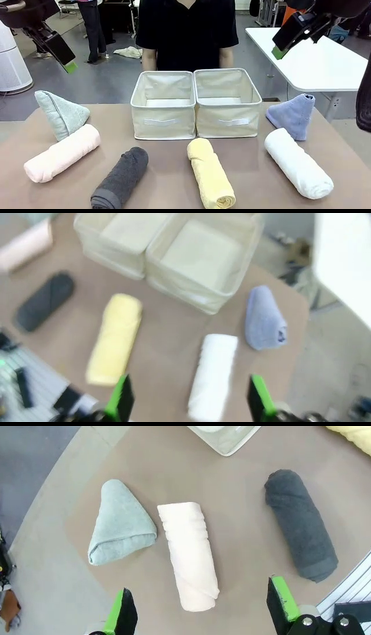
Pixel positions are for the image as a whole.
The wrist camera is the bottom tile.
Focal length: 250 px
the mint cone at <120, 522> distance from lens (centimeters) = 46
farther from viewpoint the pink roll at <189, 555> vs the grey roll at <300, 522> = pink roll
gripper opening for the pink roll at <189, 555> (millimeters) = 81
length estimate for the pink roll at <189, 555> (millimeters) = 215
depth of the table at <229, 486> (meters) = 0.50
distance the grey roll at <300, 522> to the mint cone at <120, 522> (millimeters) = 328
